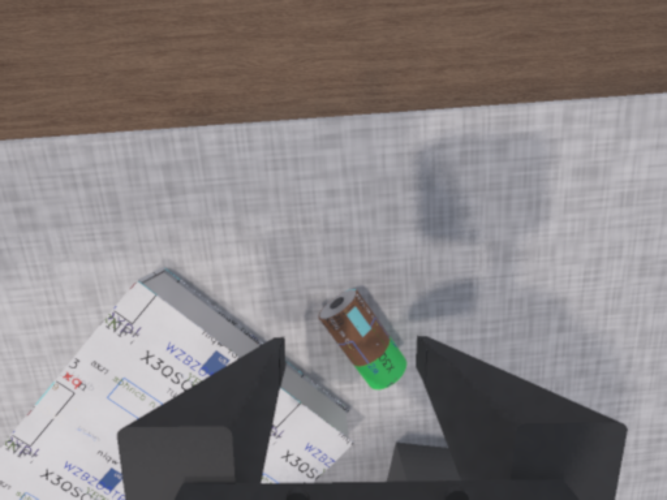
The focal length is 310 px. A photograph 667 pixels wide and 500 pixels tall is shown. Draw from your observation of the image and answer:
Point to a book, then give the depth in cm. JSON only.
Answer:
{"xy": [140, 376], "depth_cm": 15.6}

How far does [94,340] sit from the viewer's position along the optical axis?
0.496 feet

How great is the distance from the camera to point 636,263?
0.596ft

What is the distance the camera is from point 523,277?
0.594 feet

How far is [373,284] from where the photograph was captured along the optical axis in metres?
0.178

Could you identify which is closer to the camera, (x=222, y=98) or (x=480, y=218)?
(x=480, y=218)

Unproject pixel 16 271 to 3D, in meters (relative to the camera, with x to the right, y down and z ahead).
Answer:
(-0.174, 0.012, 0.169)

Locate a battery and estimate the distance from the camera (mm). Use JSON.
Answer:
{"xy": [364, 339], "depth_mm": 157}

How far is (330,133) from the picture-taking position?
161 mm

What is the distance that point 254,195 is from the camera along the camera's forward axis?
16.6 cm

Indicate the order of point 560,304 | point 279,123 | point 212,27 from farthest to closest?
point 212,27 → point 560,304 → point 279,123

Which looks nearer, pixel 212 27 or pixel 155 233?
pixel 155 233

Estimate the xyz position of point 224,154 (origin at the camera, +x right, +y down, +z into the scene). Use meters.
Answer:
(-0.057, -0.050, 0.161)

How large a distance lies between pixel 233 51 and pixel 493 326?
92.8cm

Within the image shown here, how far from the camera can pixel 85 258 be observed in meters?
0.169

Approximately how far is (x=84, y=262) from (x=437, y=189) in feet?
0.649

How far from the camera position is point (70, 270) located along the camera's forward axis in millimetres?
170

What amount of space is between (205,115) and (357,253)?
853mm

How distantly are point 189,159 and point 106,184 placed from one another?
46 millimetres
